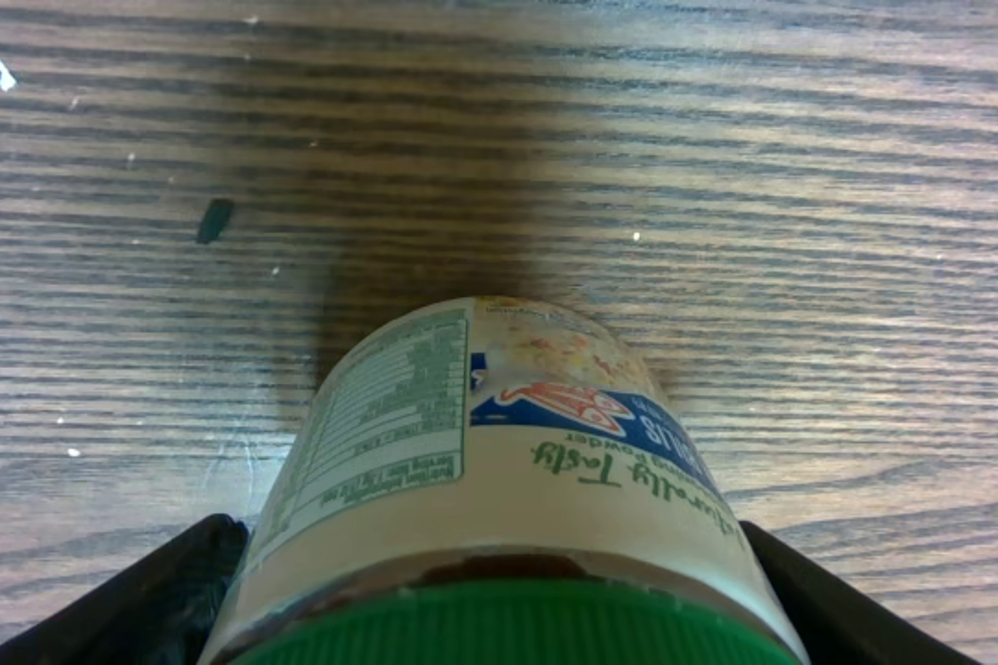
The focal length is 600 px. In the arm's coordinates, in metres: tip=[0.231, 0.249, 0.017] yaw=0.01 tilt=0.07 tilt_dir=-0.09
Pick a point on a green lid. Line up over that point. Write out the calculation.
Green lid: pixel (523, 621)
Where the gripper would land: (486, 454)
Offset right in the picture ≈ 0.000 m
Offset up in the picture ≈ 0.027 m, ignoring height (the point only appears below the landing spot because of the viewpoint)
Picture right, in the arm's axes = (cos(yaw), sin(yaw)) = (cos(0.01), sin(0.01)) = (1.000, 0.010)
Picture up, in the arm's axes = (-sin(yaw), cos(yaw)) = (-0.010, 1.000)
Move = offset right × picture right + offset up × picture up = 0.000 × (1.000, 0.010) + 0.027 × (-0.010, 1.000) = (0.000, 0.027) m
New position = tip + move = (0.231, 0.249) + (0.000, 0.027) = (0.231, 0.276) m
Distance to move = √(0.000² + 0.027²) = 0.027 m
Lined up before the move (within 0.02 m)? 0.027 ≥ 0.02, so no
